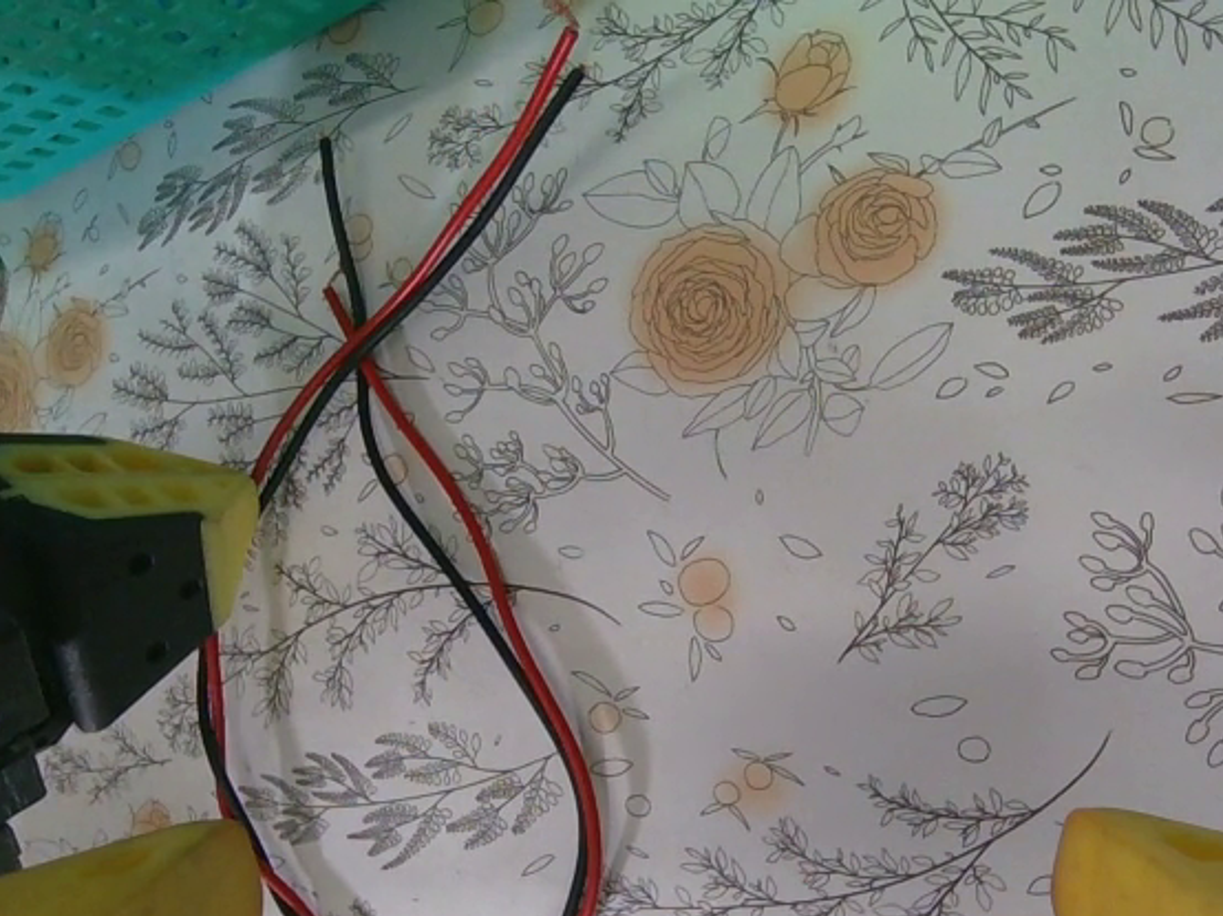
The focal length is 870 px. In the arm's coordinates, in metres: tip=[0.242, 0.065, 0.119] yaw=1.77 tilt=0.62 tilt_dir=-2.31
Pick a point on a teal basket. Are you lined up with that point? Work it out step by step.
Teal basket: pixel (45, 82)
Where the gripper would land if lowered vertically: (837, 707)
Gap right in the image ~ -0.193 m
Gap up in the image ~ 0.162 m
Image right, in the arm's axes = (cos(yaw), sin(yaw)) = (cos(1.77), sin(1.77)) = (-0.198, 0.980)
Image up, in the arm's axes = (-sin(yaw), cos(yaw)) = (-0.980, -0.198)
Move = gap right * image right + gap up * image up = -0.193 * (-0.198, 0.980) + 0.162 * (-0.980, -0.198) = (-0.121, -0.221) m
Goal = tip + move = (0.242, 0.065) + (-0.121, -0.221) = (0.121, -0.156) m
Distance to move = sqrt((-0.121)**2 + (-0.221)**2) = 0.252 m
Lined up (within 0.02 m)? 0.252 >= 0.02, so no
